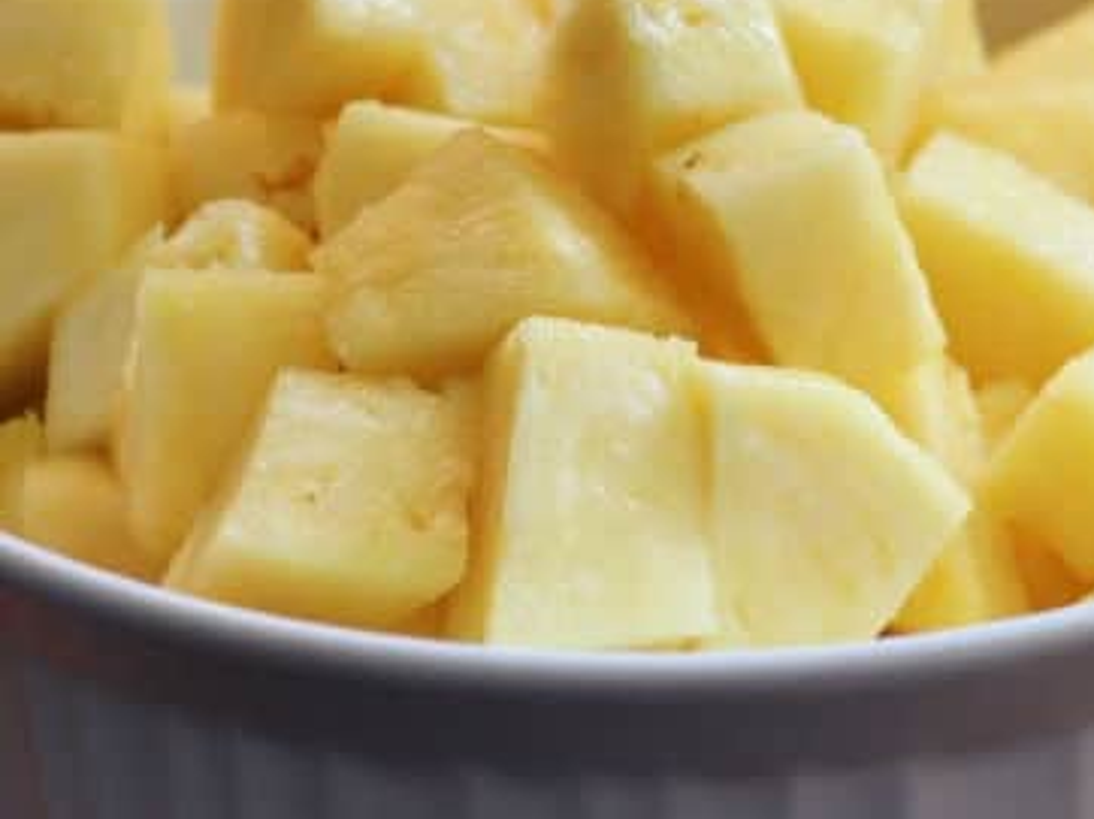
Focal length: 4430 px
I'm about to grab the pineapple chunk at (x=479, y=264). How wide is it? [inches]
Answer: 1.2 in
